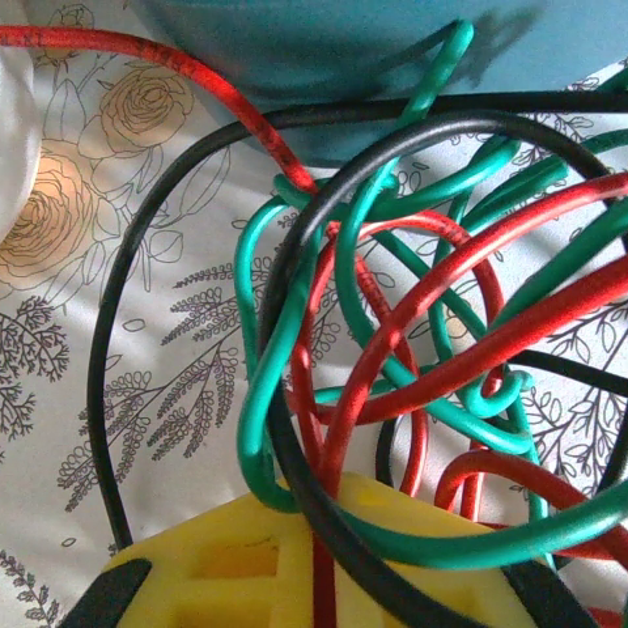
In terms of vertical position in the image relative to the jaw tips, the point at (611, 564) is further down.
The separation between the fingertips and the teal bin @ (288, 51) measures 8 cm.
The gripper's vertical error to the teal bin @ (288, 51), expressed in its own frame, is 7 cm up.
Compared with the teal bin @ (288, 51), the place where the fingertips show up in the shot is lower.
